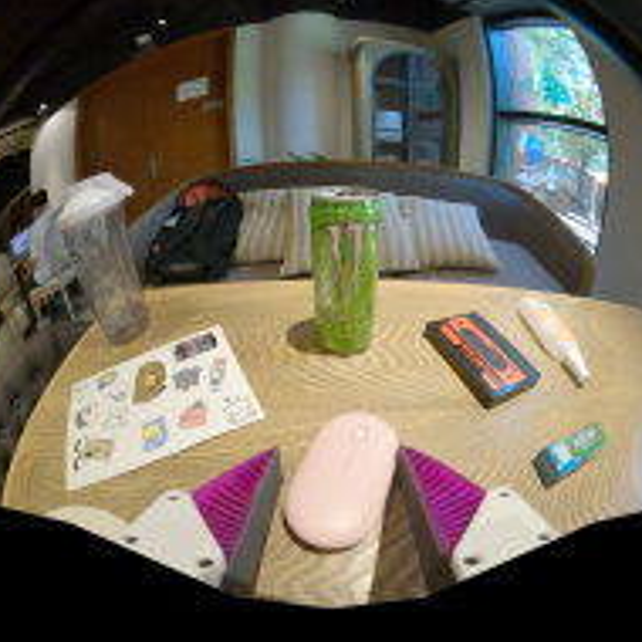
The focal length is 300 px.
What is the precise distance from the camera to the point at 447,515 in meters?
0.082

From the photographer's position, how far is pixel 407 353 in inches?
11.21

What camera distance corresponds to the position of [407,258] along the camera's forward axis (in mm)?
931

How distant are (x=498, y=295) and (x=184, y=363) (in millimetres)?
422

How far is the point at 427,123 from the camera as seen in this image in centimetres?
214.3

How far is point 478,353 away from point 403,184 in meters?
1.121

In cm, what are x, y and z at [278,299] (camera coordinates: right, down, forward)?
(-5.5, -2.9, 38.0)

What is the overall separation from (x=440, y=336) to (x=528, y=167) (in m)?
1.987

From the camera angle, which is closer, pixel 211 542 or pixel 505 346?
pixel 211 542

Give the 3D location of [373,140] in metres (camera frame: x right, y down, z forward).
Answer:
(0.392, -1.427, 1.978)

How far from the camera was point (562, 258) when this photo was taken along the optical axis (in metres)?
0.839

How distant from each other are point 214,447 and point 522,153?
2.279 meters

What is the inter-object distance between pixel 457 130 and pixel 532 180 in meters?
0.876

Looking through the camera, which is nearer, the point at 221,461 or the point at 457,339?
the point at 221,461

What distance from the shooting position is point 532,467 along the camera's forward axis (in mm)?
164

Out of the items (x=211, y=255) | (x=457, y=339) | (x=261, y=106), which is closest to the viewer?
(x=457, y=339)

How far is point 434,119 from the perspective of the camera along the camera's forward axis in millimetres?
2122

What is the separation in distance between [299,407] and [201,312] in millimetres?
205

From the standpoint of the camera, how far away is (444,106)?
6.309ft

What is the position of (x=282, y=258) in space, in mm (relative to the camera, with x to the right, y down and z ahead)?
(-140, -226, 1044)

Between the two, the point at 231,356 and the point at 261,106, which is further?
the point at 261,106

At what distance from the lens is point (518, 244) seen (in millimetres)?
1098

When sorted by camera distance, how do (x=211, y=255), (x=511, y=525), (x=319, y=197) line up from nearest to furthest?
(x=511, y=525) → (x=319, y=197) → (x=211, y=255)
